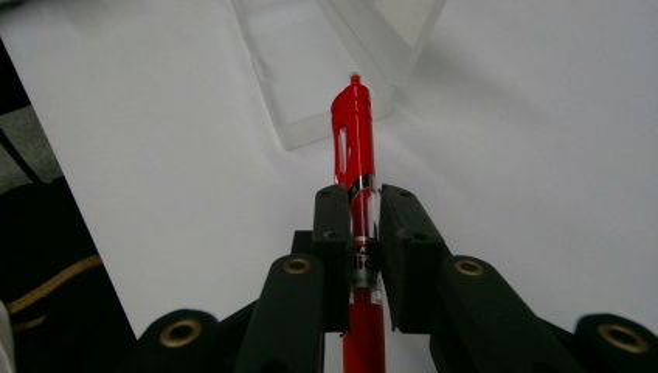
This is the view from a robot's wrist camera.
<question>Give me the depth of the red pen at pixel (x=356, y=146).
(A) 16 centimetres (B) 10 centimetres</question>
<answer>B</answer>
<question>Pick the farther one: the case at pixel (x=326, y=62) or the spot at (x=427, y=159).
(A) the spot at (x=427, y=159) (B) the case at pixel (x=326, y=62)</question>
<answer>B</answer>
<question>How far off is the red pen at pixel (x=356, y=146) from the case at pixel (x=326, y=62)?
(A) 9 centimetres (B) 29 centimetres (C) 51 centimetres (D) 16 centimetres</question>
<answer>D</answer>
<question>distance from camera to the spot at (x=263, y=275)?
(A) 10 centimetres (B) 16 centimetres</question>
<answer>B</answer>
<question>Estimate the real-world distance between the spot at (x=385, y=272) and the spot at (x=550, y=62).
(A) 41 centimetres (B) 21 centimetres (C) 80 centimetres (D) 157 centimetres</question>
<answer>B</answer>
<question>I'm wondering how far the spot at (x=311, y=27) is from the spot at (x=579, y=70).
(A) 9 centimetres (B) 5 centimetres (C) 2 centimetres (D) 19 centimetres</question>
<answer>D</answer>
